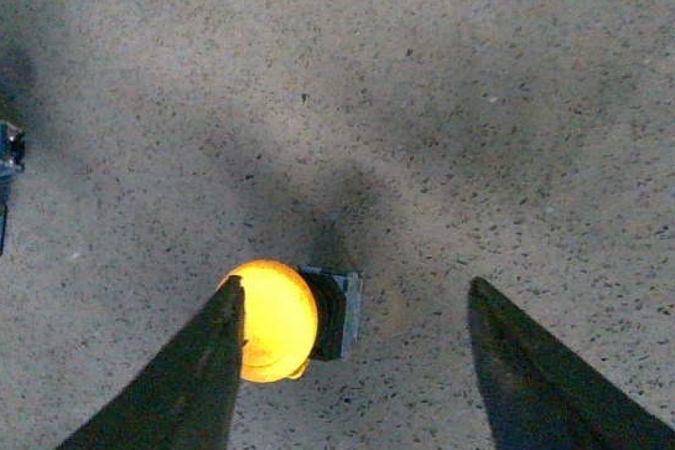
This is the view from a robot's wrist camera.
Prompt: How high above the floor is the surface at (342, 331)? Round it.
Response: 2 centimeters

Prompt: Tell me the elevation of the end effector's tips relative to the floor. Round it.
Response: 11 centimeters

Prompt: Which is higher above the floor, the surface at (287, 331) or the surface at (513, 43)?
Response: the surface at (287, 331)

